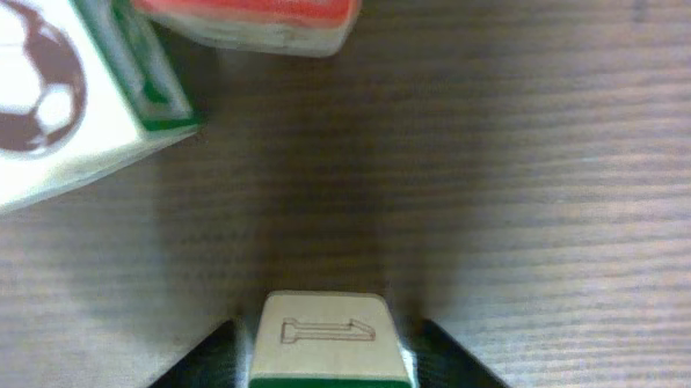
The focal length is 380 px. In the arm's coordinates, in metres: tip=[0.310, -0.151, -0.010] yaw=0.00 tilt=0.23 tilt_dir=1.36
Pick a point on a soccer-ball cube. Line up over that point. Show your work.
Soccer-ball cube: pixel (16, 80)
Spot straight below the gripper: (318, 337)
Offset right in the image ≈ -0.042 m
Offset up in the image ≈ 0.060 m
Image right, in the arm's axes = (cos(yaw), sin(yaw)) = (cos(0.00), sin(0.00)) = (1.000, 0.000)
Image up, in the arm's axes = (-sin(yaw), cos(yaw)) = (0.000, 1.000)
Move = offset right × image right + offset up × image up = -0.042 × (1.000, 0.000) + 0.060 × (0.000, 1.000) = (-0.042, 0.060) m
New position = tip + move = (0.310, -0.151) + (-0.042, 0.060) = (0.268, -0.091) m
Distance to move = √((-0.042)² + 0.060²) = 0.073 m
Lined up before moving (within 0.02 m)? 0.073 ≥ 0.02, so no
